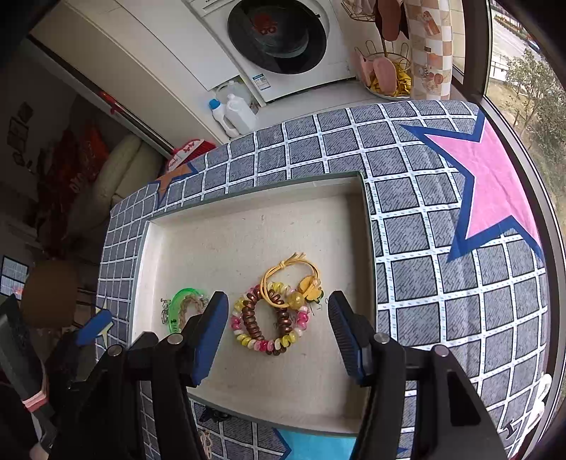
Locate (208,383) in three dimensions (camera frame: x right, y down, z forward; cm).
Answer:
(-7.5, 15.6, 19.4)

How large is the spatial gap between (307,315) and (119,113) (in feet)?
4.10

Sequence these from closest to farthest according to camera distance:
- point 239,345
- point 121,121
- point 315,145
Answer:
1. point 239,345
2. point 315,145
3. point 121,121

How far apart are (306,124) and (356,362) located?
0.26 metres

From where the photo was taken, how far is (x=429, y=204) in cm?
16.0

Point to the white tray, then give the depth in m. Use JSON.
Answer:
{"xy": [250, 230], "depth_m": 0.231}

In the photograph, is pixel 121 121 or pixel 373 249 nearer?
pixel 373 249

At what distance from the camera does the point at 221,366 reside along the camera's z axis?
19.4cm

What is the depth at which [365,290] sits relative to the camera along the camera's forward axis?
162 mm

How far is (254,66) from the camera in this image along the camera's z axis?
90.0 centimetres

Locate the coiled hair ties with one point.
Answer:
[271,320]

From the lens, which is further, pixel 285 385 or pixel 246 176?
pixel 246 176

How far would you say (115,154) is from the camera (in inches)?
34.85

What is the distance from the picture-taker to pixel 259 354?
0.18 meters

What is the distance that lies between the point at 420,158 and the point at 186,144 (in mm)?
1167

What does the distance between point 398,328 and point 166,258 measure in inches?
11.52

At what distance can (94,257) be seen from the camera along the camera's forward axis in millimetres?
1322

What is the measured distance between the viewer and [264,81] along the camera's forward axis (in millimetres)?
1002

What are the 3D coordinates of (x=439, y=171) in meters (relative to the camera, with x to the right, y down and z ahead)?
(0.160, -0.069, 0.163)
